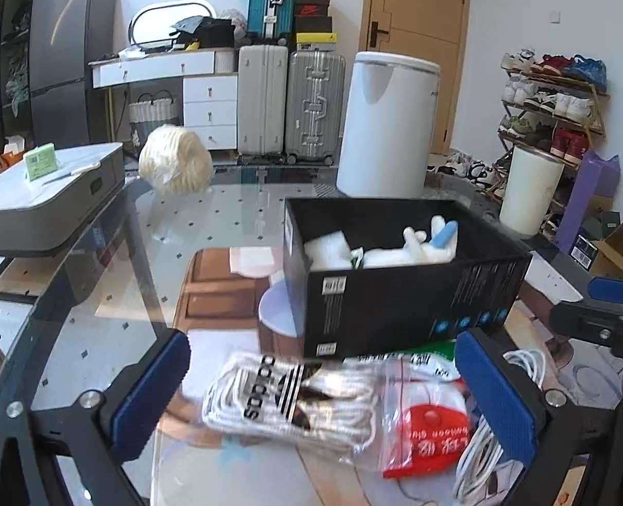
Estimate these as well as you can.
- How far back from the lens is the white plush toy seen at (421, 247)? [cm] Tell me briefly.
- The white plush toy seen at (421, 247) sits 26.7 centimeters from the camera.
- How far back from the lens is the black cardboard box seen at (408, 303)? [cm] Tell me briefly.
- The black cardboard box seen at (408, 303) sits 18.5 centimeters from the camera.
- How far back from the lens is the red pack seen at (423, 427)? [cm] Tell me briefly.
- The red pack seen at (423, 427) sits 14.4 centimeters from the camera.
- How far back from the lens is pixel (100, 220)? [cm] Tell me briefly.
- Pixel (100, 220) sits 36.0 centimeters from the camera.
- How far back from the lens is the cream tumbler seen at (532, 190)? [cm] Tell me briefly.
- The cream tumbler seen at (532, 190) sits 35.8 centimeters from the camera.
